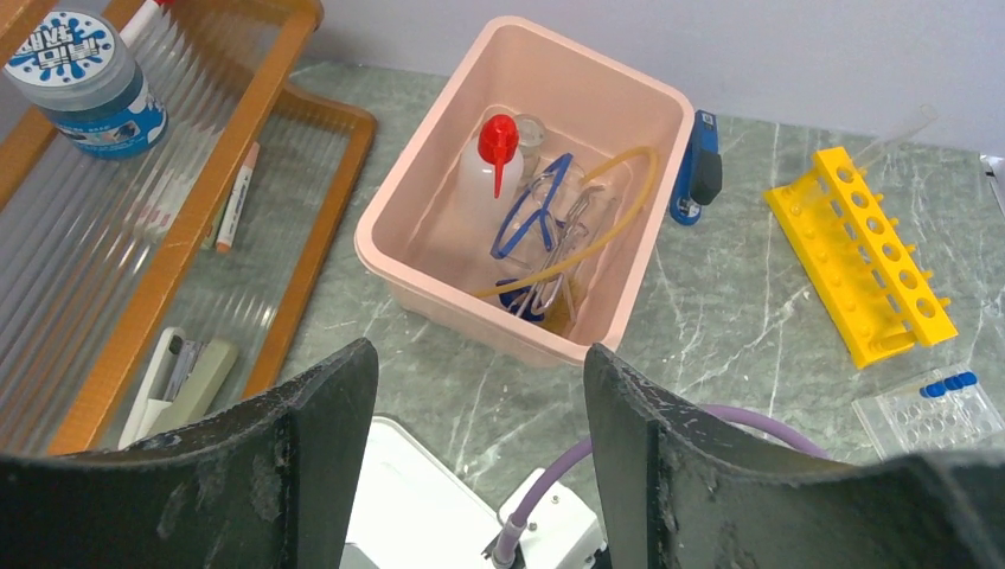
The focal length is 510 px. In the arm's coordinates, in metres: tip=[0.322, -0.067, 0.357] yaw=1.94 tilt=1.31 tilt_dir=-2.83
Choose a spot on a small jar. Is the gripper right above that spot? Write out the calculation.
Small jar: pixel (75, 71)
Where the gripper would land: (423, 457)
Gap right in the image ≈ -0.229 m
Gap up in the image ≈ 0.193 m
Image right, in the arm's axes = (cos(yaw), sin(yaw)) = (cos(1.94), sin(1.94)) = (-0.361, 0.933)
Image up, in the arm's axes = (-sin(yaw), cos(yaw)) = (-0.933, -0.361)
Move = gap right × image right + gap up × image up = -0.229 × (-0.361, 0.933) + 0.193 × (-0.933, -0.361) = (-0.097, -0.283) m
New position = tip + move = (0.322, -0.067) + (-0.097, -0.283) = (0.225, -0.350) m
Length of the move = √((-0.097)² + (-0.283)²) = 0.299 m
Lined up (within 0.02 m)? 0.299 ≥ 0.02, so no
